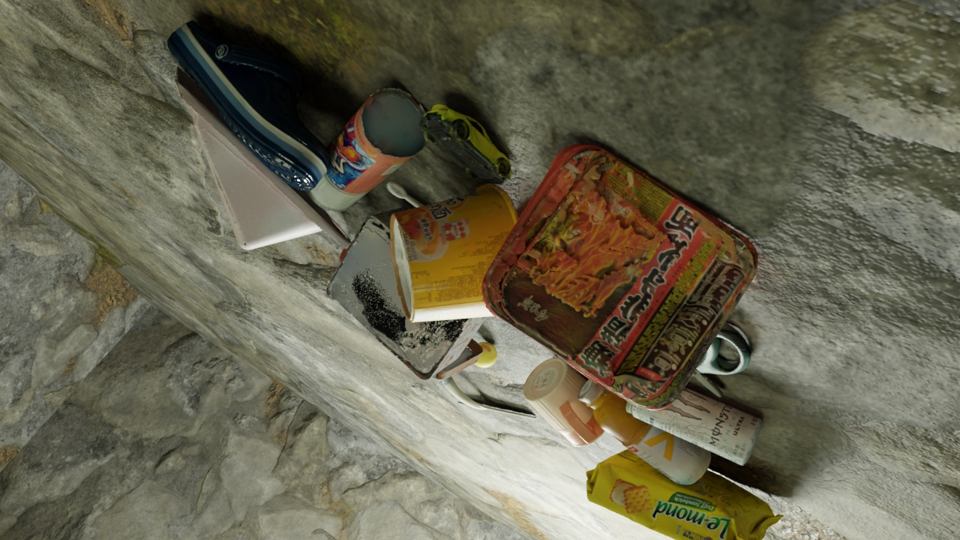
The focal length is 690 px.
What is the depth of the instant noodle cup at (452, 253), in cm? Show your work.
Edges: (482, 185), (482, 318)
Real size ≈ 13.2 cm
Size in the image = 318 − 185 = 133 px
Depth = focal length × real size ÷ size in the image = 690 × 13.2 ÷ 133 = 68.5 cm
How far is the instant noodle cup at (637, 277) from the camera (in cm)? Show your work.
Edges: (520, 213), (715, 336)
Real size ≈ 19.4 cm
Size in the image = √((715 − 520)² + (336 − 213)²) = 231 px
Depth = focal length × real size ÷ size in the image = 690 × 19.4 ÷ 231 = 57.9 cm
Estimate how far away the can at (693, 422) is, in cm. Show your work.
Edges: (627, 402), (750, 455)
Real size ≈ 15.9 cm
Size in the image = √((750 − 627)² + (455 − 402)²) = 134 px
Depth = focal length × real size ÷ size in the image = 690 × 15.9 ÷ 134 = 81.9 cm
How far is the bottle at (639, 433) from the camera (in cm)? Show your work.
Edges: (578, 395), (705, 472)
Real size ≈ 19.9 cm
Size in the image = √((705 − 578)² + (472 − 395)²) = 149 px
Depth = focal length × real size ÷ size in the image = 690 × 19.9 ÷ 149 = 92.2 cm
